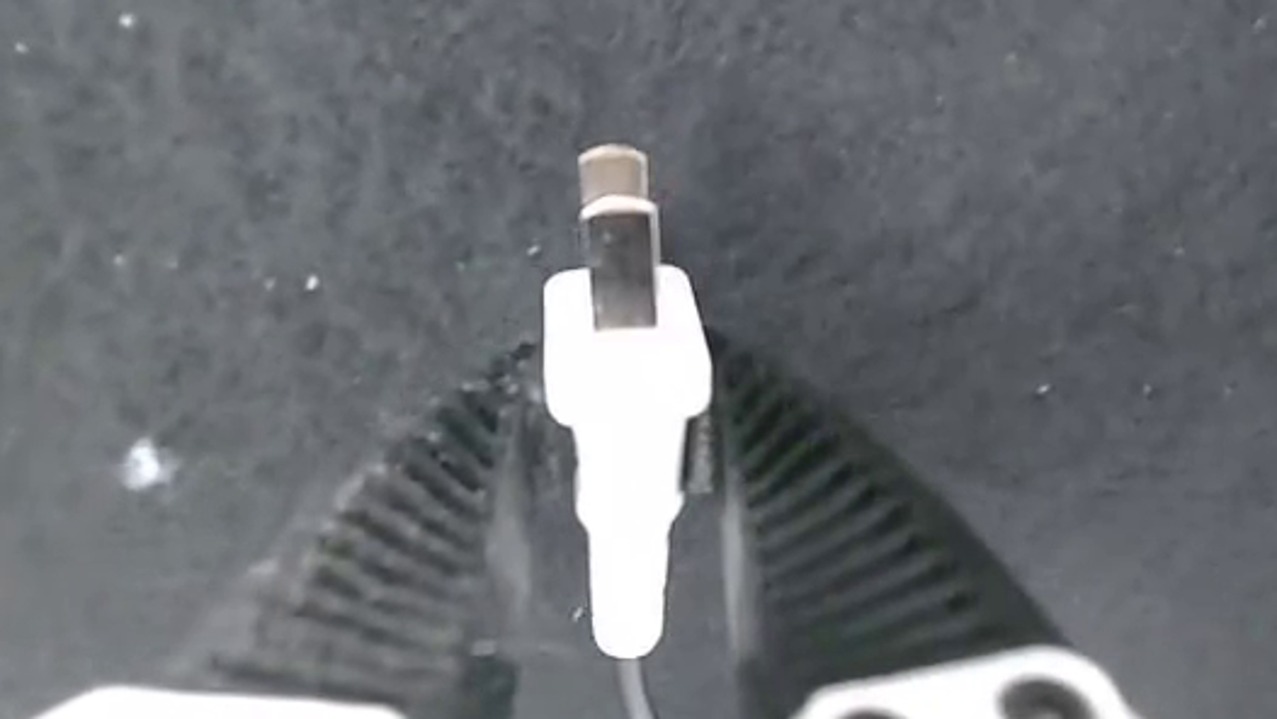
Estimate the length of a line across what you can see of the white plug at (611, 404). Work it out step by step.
True size ~ 1.7 cm
Endpoints: (553, 417), (712, 383)
Size in pixels = sqrt((712 - 553)**2 + (417 - 383)**2) = 163 px
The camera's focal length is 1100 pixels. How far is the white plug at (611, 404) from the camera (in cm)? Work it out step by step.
Depth = focal length * true size / size in pixels = 1100 * 1.7 / 163 = 11.5 cm
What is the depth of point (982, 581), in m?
0.089
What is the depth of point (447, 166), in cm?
12.4
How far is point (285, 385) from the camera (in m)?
0.133
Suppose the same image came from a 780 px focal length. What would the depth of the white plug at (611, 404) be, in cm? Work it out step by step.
Depth = focal length * true size / size in pixels = 780 * 1.7 / 163 = 8.1 cm
